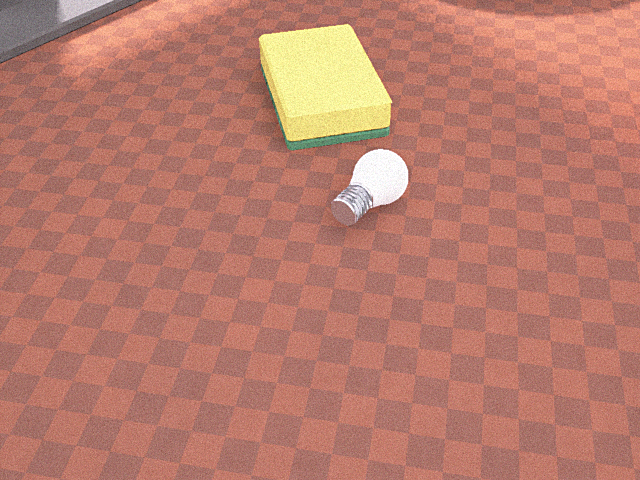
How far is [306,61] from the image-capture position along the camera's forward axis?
1.523ft

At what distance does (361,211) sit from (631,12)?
1.080 feet

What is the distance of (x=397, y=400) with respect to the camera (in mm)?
312

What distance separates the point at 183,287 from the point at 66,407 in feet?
0.263

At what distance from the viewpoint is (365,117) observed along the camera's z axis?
435 millimetres

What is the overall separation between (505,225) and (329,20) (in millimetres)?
251

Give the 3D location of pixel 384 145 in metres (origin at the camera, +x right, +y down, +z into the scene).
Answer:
(0.039, -0.058, 0.444)

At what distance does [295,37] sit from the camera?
0.487 meters

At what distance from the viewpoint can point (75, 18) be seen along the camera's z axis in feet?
1.797

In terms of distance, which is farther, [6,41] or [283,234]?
[6,41]

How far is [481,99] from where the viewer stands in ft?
1.570

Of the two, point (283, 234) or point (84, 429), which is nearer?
point (84, 429)

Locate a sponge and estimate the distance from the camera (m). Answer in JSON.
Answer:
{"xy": [323, 87], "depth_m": 0.442}

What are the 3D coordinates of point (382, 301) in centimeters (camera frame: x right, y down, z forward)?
(3.0, 3.0, 35.3)

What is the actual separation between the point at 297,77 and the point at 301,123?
4.0 centimetres

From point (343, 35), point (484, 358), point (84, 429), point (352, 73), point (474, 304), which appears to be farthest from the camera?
point (343, 35)

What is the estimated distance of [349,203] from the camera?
14.61 inches

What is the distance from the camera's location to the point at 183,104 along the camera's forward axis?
0.479 meters
